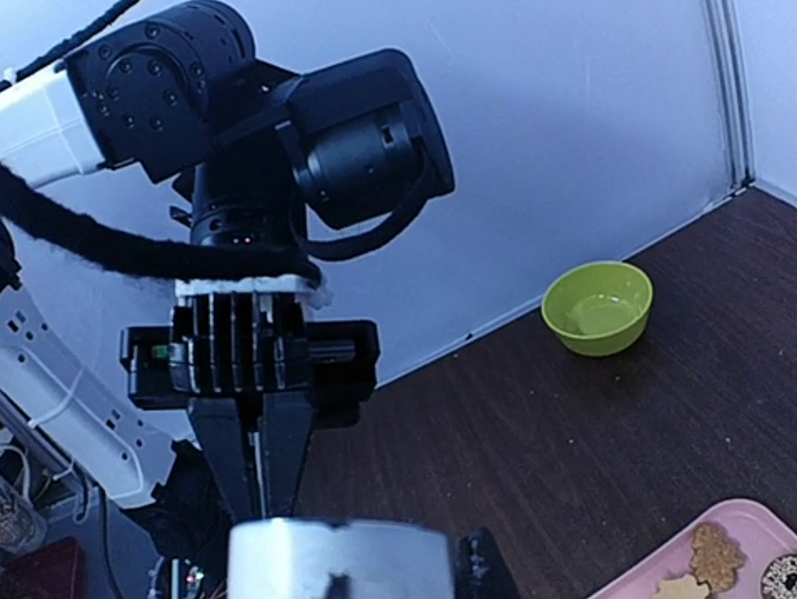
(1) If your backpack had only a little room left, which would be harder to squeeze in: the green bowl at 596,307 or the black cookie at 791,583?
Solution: The green bowl
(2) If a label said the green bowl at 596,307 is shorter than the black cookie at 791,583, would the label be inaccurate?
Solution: Yes
